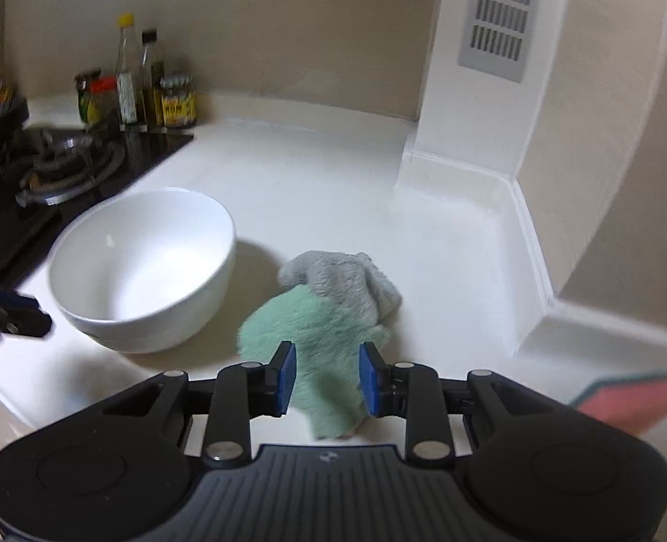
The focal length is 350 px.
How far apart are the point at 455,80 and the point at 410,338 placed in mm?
315

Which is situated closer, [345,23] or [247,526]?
[247,526]

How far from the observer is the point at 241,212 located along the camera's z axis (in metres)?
0.380

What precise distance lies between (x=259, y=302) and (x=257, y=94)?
1.562 ft

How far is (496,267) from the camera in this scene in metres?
0.346

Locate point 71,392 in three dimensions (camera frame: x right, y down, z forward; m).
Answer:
(-0.204, 0.091, 0.204)

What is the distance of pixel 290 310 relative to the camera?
0.639 feet

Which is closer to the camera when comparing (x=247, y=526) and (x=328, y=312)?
(x=247, y=526)

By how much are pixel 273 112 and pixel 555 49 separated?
0.472 meters

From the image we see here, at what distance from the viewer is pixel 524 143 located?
0.380 m

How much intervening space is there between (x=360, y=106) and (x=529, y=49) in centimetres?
31.6

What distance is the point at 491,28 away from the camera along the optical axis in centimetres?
30.9

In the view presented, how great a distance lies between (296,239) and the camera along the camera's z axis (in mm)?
351

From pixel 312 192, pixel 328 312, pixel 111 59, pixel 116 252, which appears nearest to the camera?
pixel 328 312

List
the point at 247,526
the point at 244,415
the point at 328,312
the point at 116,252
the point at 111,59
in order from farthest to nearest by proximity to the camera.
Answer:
the point at 111,59 > the point at 116,252 > the point at 328,312 > the point at 244,415 > the point at 247,526

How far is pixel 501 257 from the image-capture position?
1.148 ft

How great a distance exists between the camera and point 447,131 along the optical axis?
41.0cm

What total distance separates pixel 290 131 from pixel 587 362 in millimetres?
551

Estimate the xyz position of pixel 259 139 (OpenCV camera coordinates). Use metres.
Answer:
(-0.122, -0.216, 0.541)

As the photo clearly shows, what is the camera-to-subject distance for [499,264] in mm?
349

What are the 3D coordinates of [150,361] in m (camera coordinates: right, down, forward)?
(-0.140, 0.068, 0.236)

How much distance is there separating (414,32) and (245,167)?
347 mm

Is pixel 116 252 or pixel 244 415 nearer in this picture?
pixel 244 415
